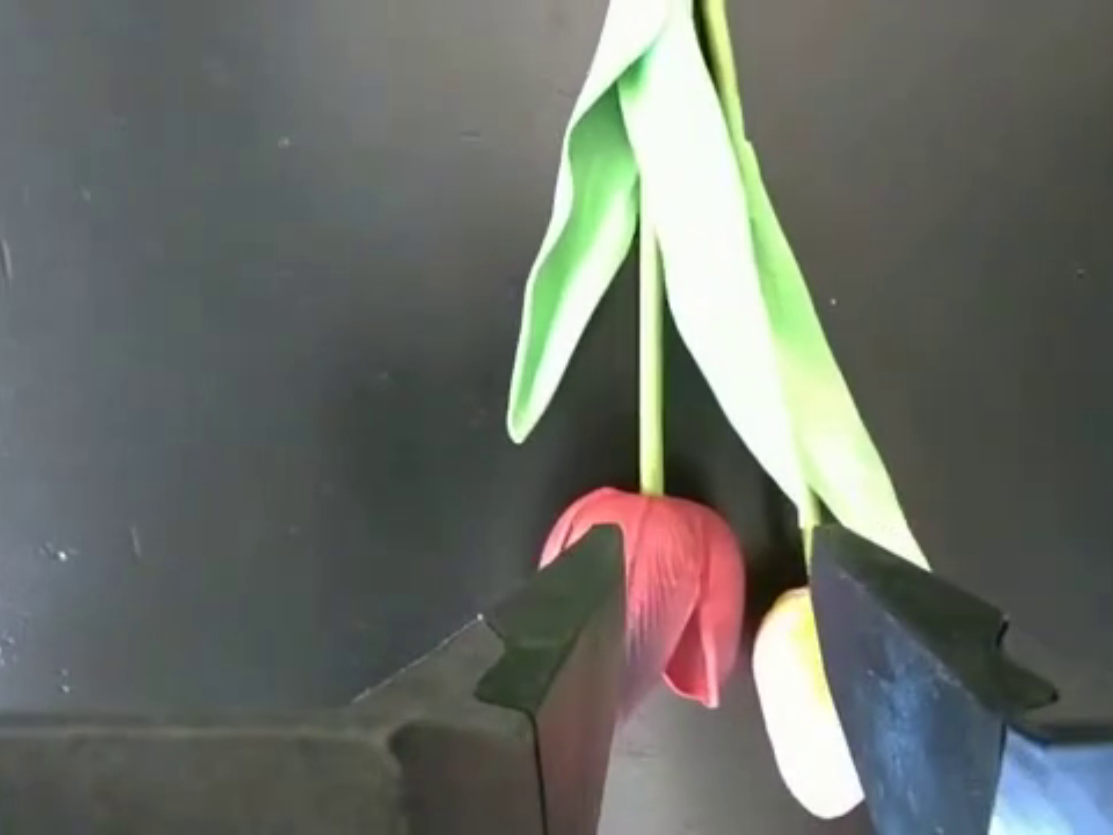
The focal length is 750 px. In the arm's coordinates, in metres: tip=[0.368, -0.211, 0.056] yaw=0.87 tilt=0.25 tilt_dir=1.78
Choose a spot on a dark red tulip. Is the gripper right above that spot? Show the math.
Dark red tulip: pixel (685, 569)
Spot straight below the gripper: (681, 499)
Error right in the image ≈ -0.001 m
Error up in the image ≈ -0.011 m
Image right, in the arm's axes = (cos(yaw), sin(yaw)) = (cos(0.87), sin(0.87)) = (0.645, 0.764)
Image up, in the arm's axes = (-sin(yaw), cos(yaw)) = (-0.764, 0.645)
Move = error right · image right + error up · image up = -0.001 · (0.645, 0.764) + (-0.011) · (-0.764, 0.645) = (0.008, -0.008) m
Goal = tip + move = (0.368, -0.211) + (0.008, -0.008) = (0.376, -0.219) m
Length of the move = √(0.008² + (-0.008)²) = 0.011 m
Lined up (within 0.02 m)? 0.011 < 0.02, so yes
